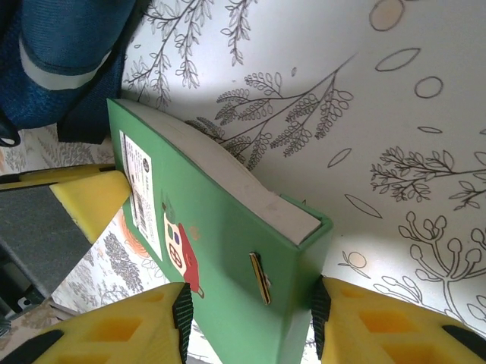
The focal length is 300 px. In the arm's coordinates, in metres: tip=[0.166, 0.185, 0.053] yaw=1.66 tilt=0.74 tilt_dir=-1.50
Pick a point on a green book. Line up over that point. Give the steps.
Green book: pixel (219, 227)
Where the gripper would land: (250, 293)
Error right in the picture: about -0.015 m
Error up in the picture: about 0.016 m
Picture right, in the arm's axes = (cos(yaw), sin(yaw)) = (cos(1.66), sin(1.66)) = (-0.089, 0.996)
Picture up, in the arm's axes = (-sin(yaw), cos(yaw)) = (-0.996, -0.089)
Move = error right * picture right + error up * picture up = -0.015 * (-0.089, 0.996) + 0.016 * (-0.996, -0.089) = (-0.015, -0.016) m
Goal = tip + move = (0.166, 0.185) + (-0.015, -0.016) = (0.151, 0.169) m
Length of the move = sqrt((-0.015)^2 + (-0.016)^2) = 0.022 m
Already lined up (within 0.02 m)? 0.022 >= 0.02, so no
